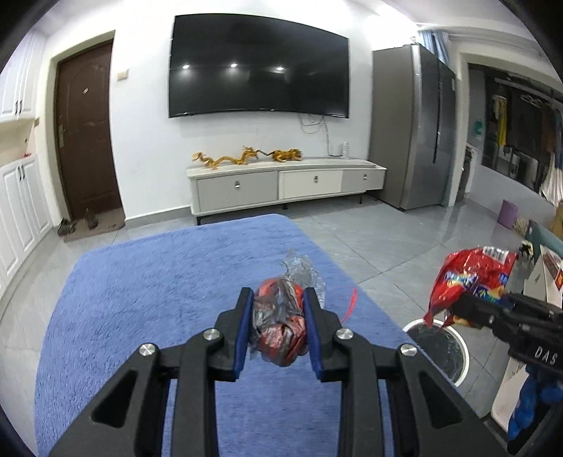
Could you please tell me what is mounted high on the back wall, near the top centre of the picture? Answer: It is a large, dark flat-screen TV.
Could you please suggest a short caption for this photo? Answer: Robot grippers in a bright room
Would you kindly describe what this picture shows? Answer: Black robot grippers hold shiny red packages in a bright room with a large blue surface, a low cabinet, a wall-mounted screen and a tall grey fridge.
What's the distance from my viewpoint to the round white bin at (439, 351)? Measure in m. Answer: 0.45 metres
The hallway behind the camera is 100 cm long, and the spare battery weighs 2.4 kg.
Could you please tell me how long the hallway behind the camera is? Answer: 100 cm
